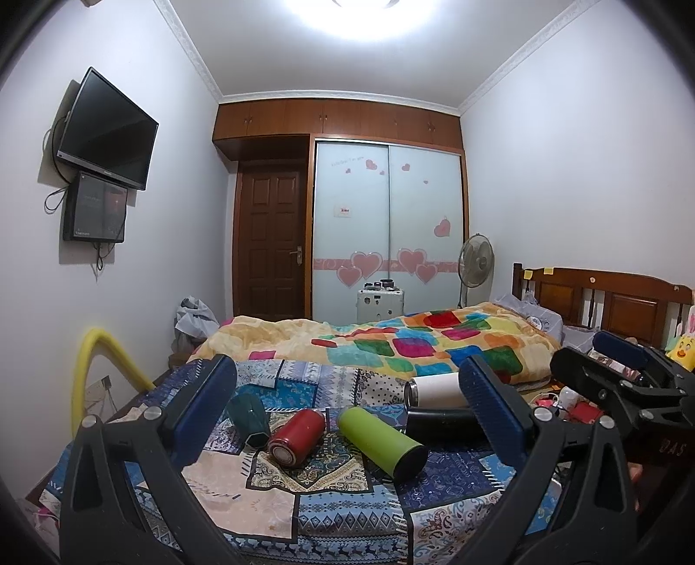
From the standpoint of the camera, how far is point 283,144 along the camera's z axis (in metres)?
2.353

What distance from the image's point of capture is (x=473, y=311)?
131.5 centimetres

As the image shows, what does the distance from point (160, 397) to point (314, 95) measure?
2.616m

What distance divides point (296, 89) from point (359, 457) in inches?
108.30

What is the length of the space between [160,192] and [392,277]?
6.556 feet

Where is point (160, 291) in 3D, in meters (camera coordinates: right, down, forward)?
(-1.256, 0.078, 1.469)

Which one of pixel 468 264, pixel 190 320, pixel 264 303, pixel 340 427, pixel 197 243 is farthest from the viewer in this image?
pixel 264 303

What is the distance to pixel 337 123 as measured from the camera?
2186mm

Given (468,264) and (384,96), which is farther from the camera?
(384,96)

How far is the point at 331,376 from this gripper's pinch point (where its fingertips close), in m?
0.642

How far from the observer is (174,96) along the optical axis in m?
1.251

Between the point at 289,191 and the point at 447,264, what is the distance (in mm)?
1837

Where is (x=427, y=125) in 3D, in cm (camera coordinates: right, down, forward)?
(79.7, -154.0, 225.8)

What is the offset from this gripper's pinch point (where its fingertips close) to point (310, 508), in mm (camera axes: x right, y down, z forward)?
(-46, 251, 109)

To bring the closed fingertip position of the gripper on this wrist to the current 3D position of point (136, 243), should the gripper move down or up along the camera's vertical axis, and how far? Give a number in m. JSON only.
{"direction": "up", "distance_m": 0.247}

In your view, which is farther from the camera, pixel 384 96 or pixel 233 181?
pixel 233 181

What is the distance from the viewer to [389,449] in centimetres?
31.0

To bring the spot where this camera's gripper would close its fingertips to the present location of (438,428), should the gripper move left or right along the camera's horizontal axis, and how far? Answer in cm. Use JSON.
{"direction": "right", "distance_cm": 14.9}

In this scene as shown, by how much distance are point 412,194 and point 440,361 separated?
1829 mm

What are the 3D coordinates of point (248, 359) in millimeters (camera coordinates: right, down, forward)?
(-317, 253, 789)

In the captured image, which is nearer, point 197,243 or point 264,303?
point 197,243

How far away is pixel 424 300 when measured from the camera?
2400 mm

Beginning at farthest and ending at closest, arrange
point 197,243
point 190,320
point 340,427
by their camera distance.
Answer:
point 197,243, point 190,320, point 340,427

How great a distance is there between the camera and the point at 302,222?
2821 mm

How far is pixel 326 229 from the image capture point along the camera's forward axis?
2318mm

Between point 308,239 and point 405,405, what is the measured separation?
1.931m

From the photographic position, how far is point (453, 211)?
2.375 metres
